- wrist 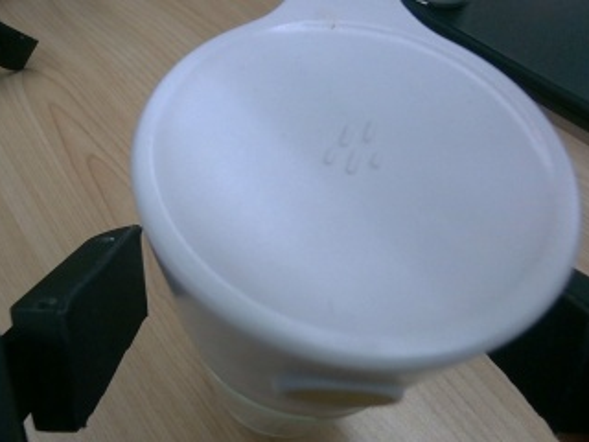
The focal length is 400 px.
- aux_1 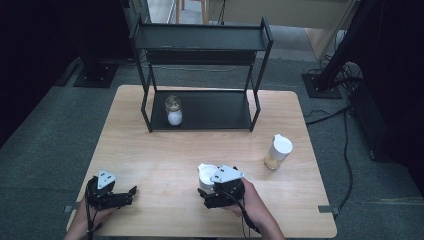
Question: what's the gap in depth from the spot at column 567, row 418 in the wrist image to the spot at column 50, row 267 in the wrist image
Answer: roughly 10.0 centimeters

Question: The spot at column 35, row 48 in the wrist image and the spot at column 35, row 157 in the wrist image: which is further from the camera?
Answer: the spot at column 35, row 48 in the wrist image

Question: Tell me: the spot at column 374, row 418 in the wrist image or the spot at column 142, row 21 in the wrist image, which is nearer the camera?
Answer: the spot at column 374, row 418 in the wrist image

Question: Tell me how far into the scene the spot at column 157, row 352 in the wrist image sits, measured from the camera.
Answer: roughly 15.9 centimeters

